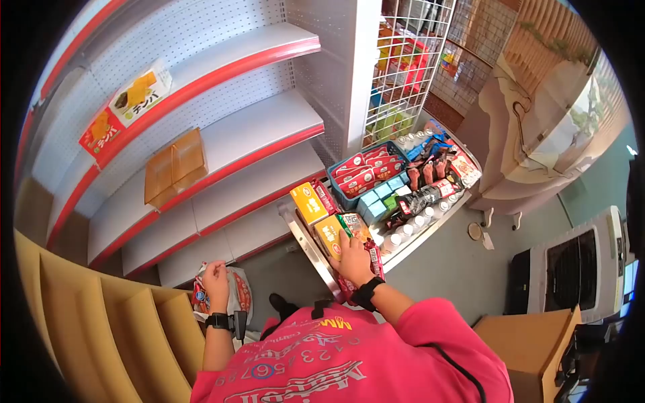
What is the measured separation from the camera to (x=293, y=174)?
1.08m

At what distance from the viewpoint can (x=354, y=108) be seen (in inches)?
22.42

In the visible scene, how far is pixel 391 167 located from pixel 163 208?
0.85m

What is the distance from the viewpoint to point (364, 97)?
54.4 centimetres

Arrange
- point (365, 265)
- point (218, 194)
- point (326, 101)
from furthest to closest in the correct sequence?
point (218, 194) → point (326, 101) → point (365, 265)

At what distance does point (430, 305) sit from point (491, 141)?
156.5 cm

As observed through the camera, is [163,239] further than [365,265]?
Yes

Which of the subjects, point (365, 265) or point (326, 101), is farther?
point (326, 101)

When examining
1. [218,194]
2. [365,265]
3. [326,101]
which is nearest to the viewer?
[365,265]

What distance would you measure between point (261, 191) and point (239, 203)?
0.457 ft

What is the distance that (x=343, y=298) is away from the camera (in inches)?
20.89

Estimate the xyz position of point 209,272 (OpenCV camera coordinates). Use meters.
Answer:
(-0.272, 0.148, 0.395)

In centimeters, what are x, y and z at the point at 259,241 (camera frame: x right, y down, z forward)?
(-42.8, 21.0, 120.0)

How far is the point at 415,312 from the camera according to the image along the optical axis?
324mm

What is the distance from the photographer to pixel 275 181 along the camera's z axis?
3.528 feet

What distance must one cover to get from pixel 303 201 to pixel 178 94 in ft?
1.46

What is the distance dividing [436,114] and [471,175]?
141.3cm

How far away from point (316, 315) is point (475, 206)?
1.49 m

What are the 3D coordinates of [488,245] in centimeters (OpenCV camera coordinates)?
(129.8, 31.3, 129.6)

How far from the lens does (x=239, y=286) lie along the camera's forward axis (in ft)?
3.65

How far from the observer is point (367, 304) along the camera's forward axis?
0.44m

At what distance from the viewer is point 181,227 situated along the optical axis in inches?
32.95
